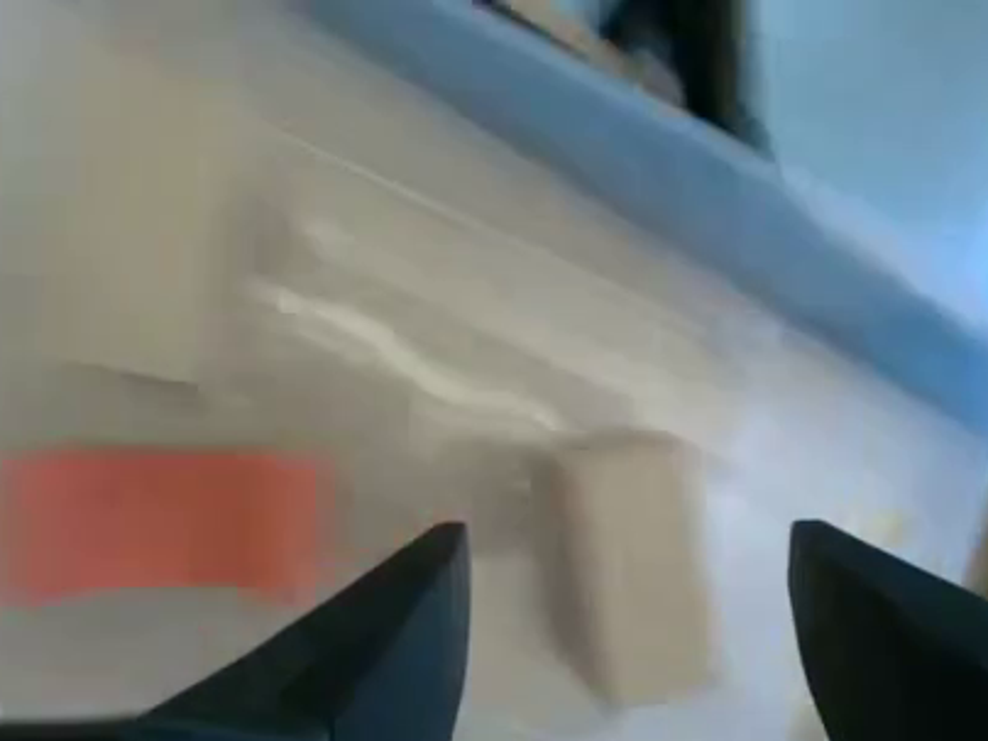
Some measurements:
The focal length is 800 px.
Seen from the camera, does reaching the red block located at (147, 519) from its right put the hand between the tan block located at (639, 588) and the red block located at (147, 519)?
yes
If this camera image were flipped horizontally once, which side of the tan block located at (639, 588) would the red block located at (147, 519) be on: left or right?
right
